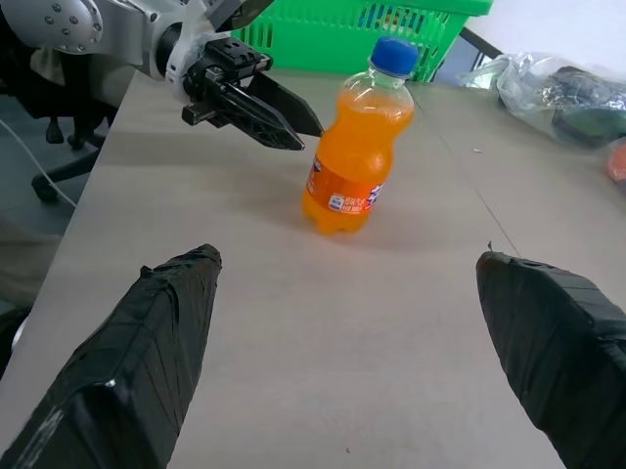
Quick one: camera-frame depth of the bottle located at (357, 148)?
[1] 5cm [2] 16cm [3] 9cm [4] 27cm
4
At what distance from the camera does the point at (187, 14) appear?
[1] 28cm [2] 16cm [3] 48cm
1
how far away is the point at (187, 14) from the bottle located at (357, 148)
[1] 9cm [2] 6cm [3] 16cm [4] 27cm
3
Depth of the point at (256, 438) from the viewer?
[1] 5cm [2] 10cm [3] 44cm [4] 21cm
4
